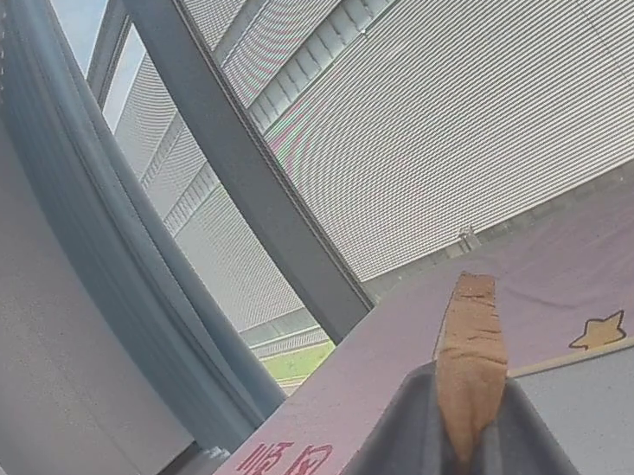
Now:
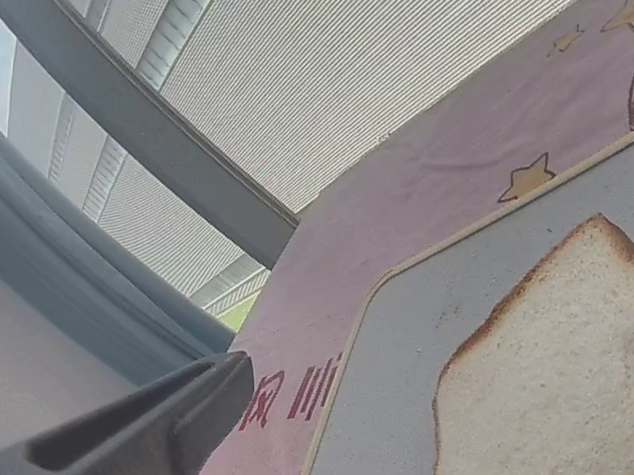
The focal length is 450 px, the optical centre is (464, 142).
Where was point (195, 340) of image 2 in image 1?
[233, 376]
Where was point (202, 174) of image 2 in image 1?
[284, 222]
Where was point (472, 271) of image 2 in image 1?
[533, 405]
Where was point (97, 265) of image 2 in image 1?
[161, 276]
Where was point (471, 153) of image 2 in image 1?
[551, 286]
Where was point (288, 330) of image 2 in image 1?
[342, 405]
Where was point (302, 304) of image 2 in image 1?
[360, 385]
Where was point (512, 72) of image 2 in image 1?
[603, 212]
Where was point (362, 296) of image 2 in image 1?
hidden
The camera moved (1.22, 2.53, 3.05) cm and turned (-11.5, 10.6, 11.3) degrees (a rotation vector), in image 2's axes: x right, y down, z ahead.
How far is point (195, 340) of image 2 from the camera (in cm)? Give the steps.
In image 1: (233, 376)
Lens distortion: too large to triangulate
Depth by eye ≈ 148.7 cm
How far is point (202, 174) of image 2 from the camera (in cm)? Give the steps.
In image 1: (284, 222)
Lens distortion: too large to triangulate
Depth by eye ≈ 120.4 cm
